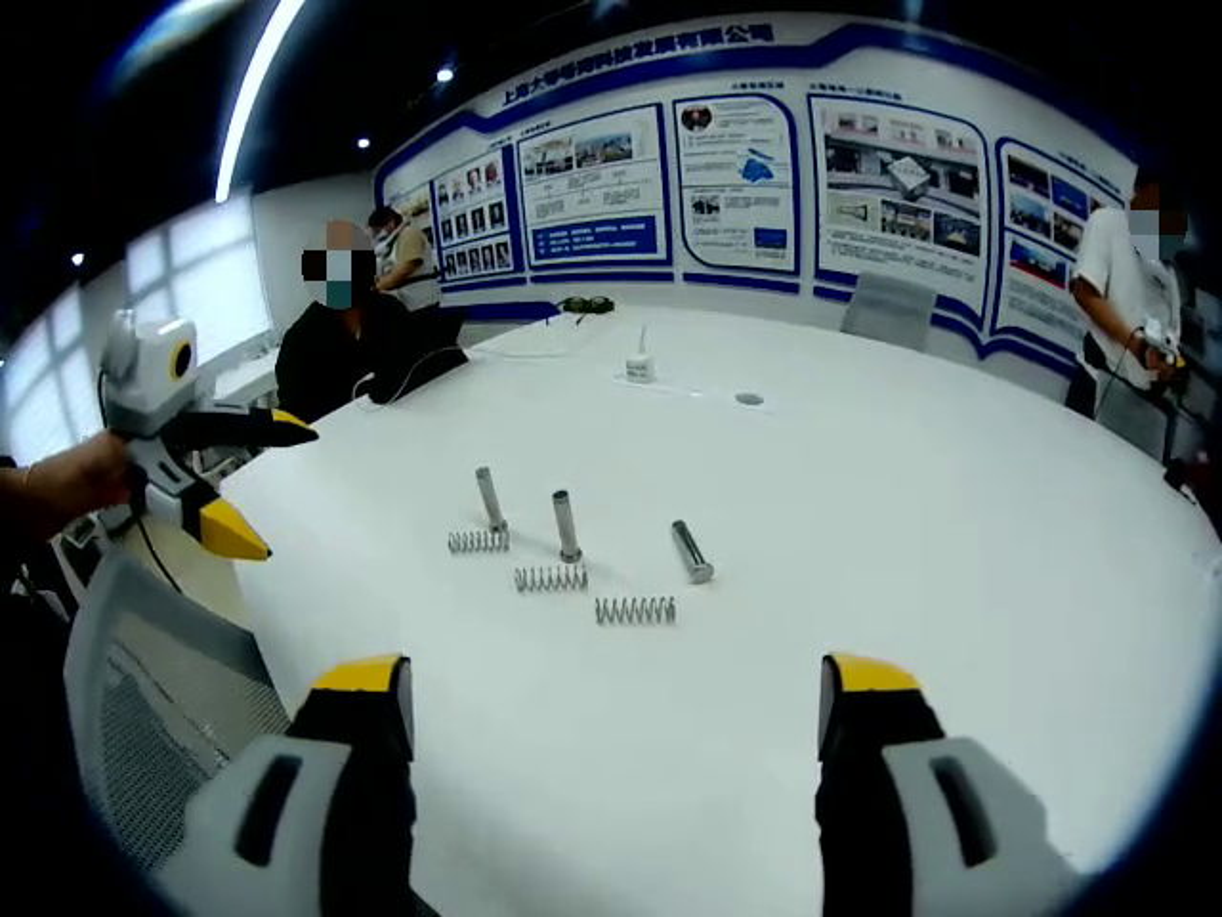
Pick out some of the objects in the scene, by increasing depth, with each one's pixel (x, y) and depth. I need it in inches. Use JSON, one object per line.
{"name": "metal spring", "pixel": [640, 610], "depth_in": 9.8}
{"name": "silver metal pin", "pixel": [701, 570], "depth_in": 10.5}
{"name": "metal spring", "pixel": [556, 577], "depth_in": 11.1}
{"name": "silver metal pin", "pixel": [569, 551], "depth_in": 11.6}
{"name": "silver metal pin", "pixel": [484, 476], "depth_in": 12.0}
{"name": "metal spring", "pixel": [474, 539], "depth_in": 12.6}
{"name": "small white bottle", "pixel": [640, 367], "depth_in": 22.7}
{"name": "black laptop", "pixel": [432, 350], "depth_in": 28.1}
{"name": "grey mesh chair", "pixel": [898, 312], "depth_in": 49.6}
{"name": "blue white wall poster", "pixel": [736, 159], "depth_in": 63.1}
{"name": "blue white wall poster", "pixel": [594, 188], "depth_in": 83.6}
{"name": "blue white wall poster", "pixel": [472, 203], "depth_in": 104.6}
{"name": "blue white wall poster", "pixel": [415, 205], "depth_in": 117.8}

